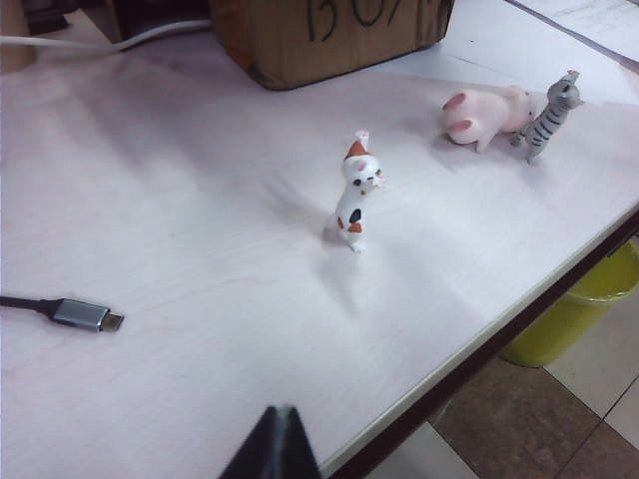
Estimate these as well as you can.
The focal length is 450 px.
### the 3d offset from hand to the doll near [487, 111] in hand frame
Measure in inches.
Right 4.4 inches, then up 0.3 inches, then forward 9.4 inches

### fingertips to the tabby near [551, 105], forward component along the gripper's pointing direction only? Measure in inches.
8.5 inches

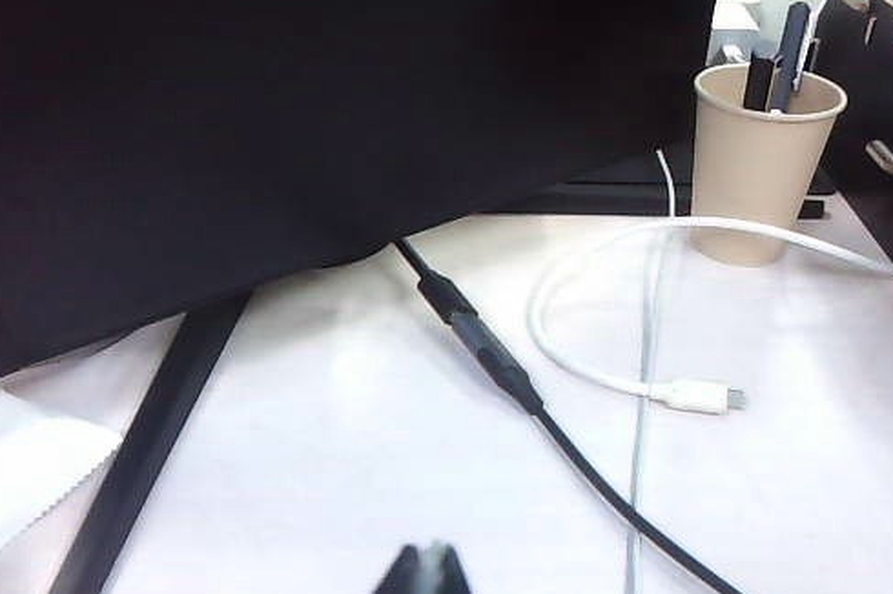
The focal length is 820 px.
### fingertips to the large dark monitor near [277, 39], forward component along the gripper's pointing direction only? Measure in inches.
9.1 inches

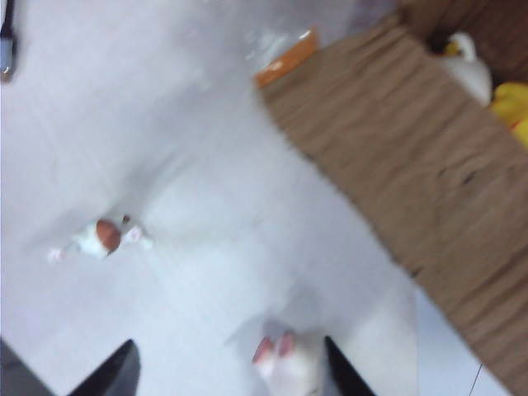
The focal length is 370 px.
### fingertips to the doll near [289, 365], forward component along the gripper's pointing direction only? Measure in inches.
2.7 inches

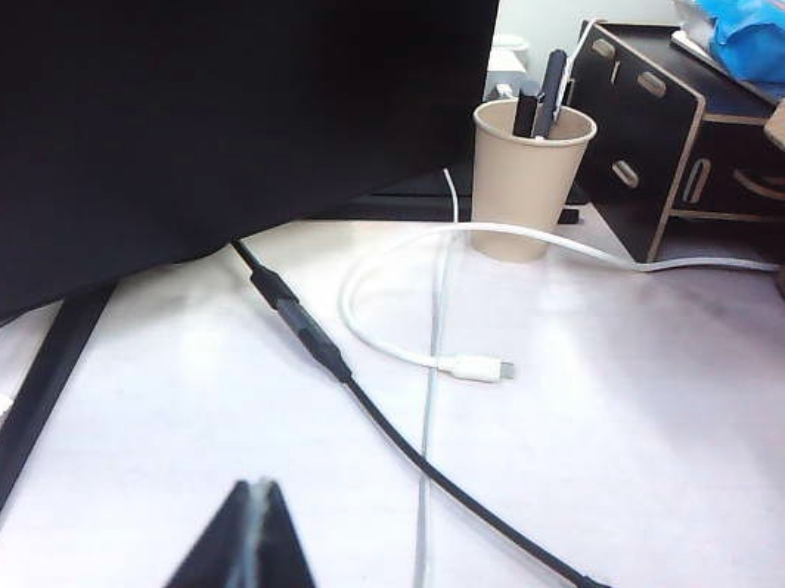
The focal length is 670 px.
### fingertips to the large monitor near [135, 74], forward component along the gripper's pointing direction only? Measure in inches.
9.0 inches

